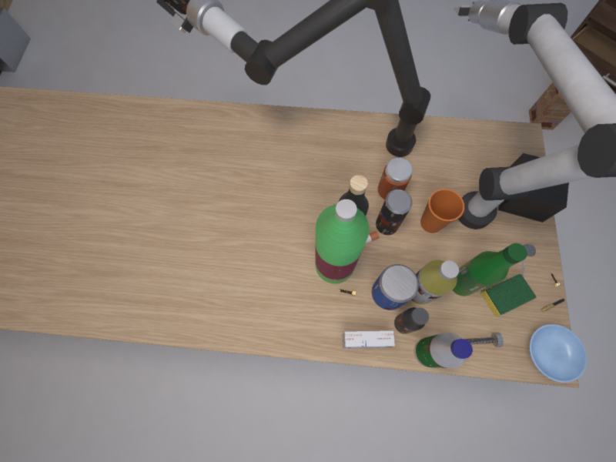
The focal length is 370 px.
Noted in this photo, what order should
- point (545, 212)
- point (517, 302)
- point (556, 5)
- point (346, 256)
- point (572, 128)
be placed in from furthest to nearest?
1. point (572, 128)
2. point (545, 212)
3. point (517, 302)
4. point (556, 5)
5. point (346, 256)

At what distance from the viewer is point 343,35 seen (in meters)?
2.202

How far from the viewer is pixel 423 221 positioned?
2.691ft

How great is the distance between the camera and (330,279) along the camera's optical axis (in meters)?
0.765

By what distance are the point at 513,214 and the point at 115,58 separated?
7.557ft

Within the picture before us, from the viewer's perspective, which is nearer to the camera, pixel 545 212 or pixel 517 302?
pixel 517 302

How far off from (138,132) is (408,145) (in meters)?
0.683

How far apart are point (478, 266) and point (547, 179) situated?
0.184m

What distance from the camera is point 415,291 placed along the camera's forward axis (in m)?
0.685

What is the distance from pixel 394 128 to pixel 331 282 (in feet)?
1.341

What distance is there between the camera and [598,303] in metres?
1.635

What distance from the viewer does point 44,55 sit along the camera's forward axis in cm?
218.3

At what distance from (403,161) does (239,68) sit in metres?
1.675

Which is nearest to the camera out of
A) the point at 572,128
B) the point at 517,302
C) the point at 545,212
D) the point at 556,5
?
the point at 556,5

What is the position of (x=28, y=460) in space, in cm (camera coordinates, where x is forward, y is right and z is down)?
(146.1, -111.6, 91.3)

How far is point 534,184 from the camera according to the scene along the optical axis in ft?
1.948

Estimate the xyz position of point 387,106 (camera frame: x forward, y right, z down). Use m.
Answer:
(2.018, 0.439, -0.685)

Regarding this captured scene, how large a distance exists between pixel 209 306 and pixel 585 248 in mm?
1783

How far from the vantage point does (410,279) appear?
0.693 meters

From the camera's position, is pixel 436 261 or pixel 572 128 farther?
pixel 572 128

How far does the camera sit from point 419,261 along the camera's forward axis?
0.817m

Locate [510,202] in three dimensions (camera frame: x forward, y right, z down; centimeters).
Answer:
(80.9, 44.8, -6.4)
